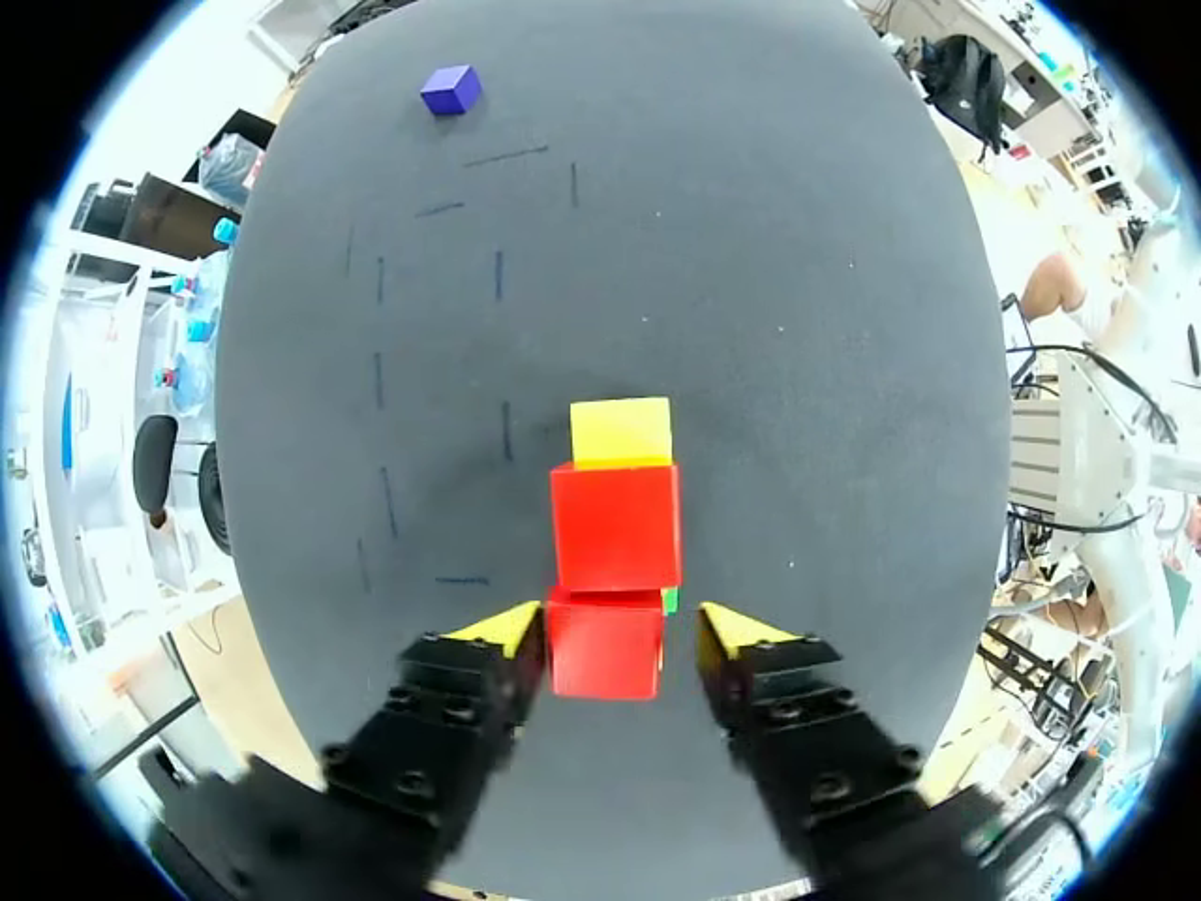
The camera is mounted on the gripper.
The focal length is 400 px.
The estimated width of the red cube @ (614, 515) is 2.9 centimetres.
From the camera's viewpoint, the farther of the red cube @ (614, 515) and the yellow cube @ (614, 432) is the yellow cube.
